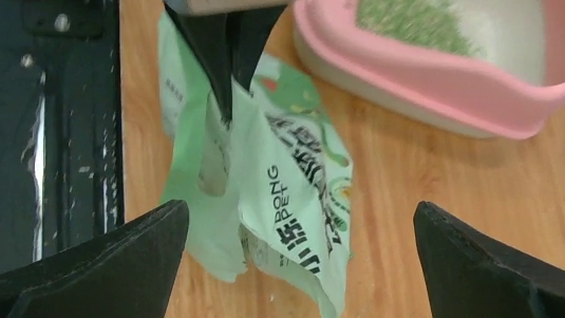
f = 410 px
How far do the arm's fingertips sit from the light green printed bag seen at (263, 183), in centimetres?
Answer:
9
